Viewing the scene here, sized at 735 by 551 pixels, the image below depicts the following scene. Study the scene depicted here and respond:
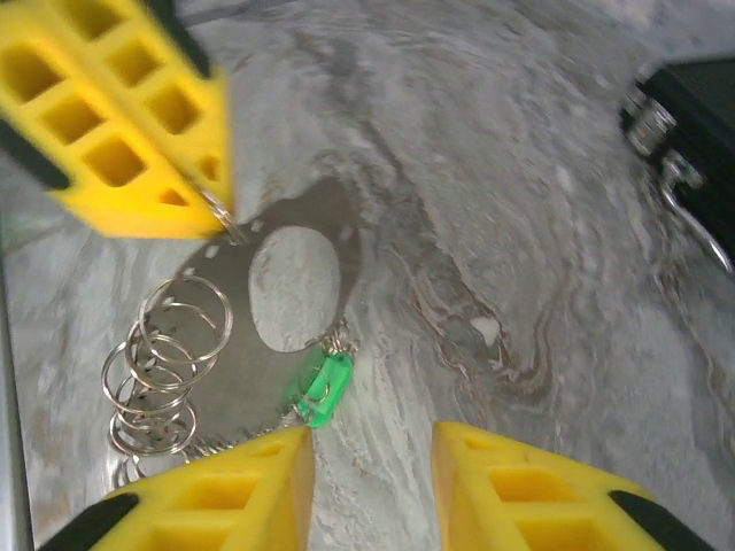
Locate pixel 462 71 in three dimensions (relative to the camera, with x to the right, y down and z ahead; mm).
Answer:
(105, -230, 502)

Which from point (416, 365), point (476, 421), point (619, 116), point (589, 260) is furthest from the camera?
point (619, 116)

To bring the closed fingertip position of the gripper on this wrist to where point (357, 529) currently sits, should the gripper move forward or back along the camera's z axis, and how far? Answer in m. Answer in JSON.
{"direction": "forward", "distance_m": 0.148}

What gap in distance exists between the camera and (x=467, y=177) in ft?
1.319

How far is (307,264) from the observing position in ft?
1.128

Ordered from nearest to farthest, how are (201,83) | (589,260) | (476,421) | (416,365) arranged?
(201,83) < (476,421) < (416,365) < (589,260)

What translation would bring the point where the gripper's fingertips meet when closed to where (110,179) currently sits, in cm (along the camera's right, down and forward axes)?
(-6.4, -5.9, 1.6)

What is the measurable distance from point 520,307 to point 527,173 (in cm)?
14.6

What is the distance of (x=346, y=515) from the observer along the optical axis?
245 mm

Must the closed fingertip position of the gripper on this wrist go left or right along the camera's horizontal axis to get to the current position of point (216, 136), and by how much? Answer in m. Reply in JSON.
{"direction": "left", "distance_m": 0.040}

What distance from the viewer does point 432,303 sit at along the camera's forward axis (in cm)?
32.5

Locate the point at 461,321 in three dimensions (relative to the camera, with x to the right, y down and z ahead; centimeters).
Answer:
(6.5, 3.2, 31.6)

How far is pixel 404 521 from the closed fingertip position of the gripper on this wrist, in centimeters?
18.1

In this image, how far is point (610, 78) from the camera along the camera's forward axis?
0.497 m

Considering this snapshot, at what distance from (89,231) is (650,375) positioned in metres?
0.431

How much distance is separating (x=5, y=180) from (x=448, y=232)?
391mm

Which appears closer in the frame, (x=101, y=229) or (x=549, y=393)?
(x=101, y=229)

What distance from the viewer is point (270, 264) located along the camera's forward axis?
344 mm

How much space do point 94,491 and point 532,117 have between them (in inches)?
18.65

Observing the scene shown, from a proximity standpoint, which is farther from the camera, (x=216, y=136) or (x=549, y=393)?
(x=549, y=393)

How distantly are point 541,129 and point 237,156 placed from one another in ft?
0.976

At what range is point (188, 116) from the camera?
0.116m

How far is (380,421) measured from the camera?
10.84 inches

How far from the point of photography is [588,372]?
0.295 m

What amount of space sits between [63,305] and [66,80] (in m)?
0.279

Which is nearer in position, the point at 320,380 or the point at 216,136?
the point at 216,136

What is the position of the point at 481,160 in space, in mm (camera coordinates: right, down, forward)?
(105, -108, 416)
